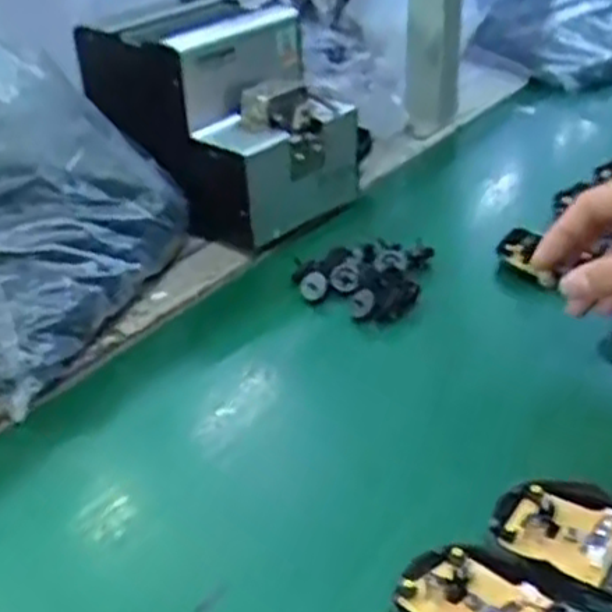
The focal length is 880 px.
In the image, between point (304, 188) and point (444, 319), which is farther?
point (304, 188)

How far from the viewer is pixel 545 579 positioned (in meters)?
0.372

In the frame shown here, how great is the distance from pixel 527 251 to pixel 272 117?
0.208 m

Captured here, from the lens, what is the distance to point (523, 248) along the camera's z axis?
623 millimetres

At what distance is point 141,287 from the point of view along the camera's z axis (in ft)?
1.995

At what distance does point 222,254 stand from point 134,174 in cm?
8.9

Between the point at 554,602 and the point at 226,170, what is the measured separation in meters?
0.386

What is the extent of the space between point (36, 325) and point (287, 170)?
0.774 ft

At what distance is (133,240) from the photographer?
595mm

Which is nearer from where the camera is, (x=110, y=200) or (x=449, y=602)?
(x=449, y=602)

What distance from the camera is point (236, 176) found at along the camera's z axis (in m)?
0.634

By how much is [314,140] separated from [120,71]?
157 millimetres

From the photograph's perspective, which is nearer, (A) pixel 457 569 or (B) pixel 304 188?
(A) pixel 457 569

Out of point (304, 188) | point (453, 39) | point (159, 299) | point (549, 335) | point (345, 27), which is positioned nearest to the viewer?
point (549, 335)

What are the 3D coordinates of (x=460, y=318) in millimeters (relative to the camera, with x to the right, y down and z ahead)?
(103, 8, 590)

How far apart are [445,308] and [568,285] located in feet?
0.387

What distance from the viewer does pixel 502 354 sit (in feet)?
1.847

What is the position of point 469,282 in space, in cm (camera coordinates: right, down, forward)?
(11.6, -1.7, 63.2)

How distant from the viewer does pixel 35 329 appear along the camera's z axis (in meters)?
0.513

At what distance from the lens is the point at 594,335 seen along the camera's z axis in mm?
537

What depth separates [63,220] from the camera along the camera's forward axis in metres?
0.571

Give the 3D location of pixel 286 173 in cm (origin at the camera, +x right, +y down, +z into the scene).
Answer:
(-1.5, -9.9, 66.4)

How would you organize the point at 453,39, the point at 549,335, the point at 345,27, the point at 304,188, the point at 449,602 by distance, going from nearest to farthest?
the point at 449,602
the point at 549,335
the point at 304,188
the point at 453,39
the point at 345,27
